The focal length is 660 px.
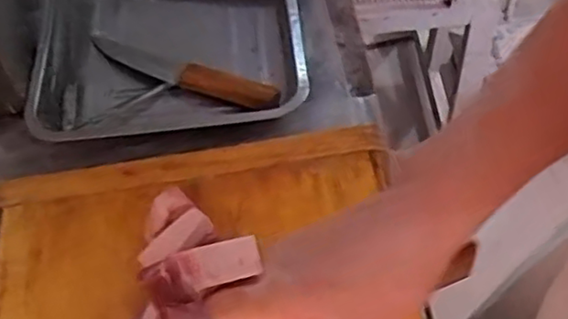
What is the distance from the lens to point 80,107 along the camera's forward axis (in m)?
0.72

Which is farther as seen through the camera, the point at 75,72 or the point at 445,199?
the point at 75,72

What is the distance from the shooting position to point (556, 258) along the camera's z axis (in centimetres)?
56.3

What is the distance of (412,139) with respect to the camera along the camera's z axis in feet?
5.80

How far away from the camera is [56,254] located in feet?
1.93

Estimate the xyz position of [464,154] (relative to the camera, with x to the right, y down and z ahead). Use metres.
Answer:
(0.098, -0.003, 0.356)

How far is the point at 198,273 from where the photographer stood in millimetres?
510

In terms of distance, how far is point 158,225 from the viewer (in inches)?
22.44

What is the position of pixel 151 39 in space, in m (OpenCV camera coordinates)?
(-0.152, -0.138, 0.770)

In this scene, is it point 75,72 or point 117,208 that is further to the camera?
point 75,72

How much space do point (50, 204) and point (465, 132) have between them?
16.05 inches

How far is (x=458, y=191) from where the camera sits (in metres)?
0.35

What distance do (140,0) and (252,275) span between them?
1.459ft

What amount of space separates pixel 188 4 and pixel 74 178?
0.31 m

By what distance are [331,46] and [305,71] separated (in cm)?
8.5

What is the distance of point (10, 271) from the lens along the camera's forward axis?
0.58 meters

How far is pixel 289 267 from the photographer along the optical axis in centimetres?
37.2

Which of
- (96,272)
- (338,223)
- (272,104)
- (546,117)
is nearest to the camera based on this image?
(546,117)

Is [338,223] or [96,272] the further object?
[96,272]

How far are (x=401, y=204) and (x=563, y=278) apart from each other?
0.25 m

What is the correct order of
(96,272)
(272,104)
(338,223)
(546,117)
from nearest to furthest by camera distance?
(546,117), (338,223), (96,272), (272,104)

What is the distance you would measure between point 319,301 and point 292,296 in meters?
0.01

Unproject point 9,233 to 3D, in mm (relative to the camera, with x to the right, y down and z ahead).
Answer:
(-247, 66, 605)
